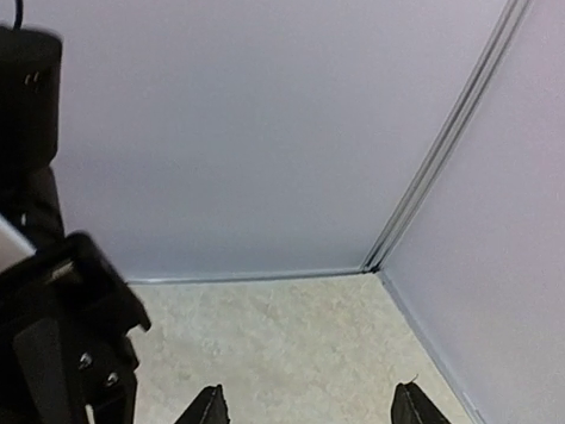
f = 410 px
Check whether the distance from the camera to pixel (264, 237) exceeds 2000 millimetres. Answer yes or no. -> No
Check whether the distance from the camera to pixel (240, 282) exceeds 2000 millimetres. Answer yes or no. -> No
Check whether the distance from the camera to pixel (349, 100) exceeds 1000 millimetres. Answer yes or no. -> No
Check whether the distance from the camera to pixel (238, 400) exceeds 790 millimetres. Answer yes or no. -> No
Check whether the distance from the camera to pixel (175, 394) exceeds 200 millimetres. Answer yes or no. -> Yes
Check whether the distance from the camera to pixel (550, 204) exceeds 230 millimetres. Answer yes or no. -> Yes
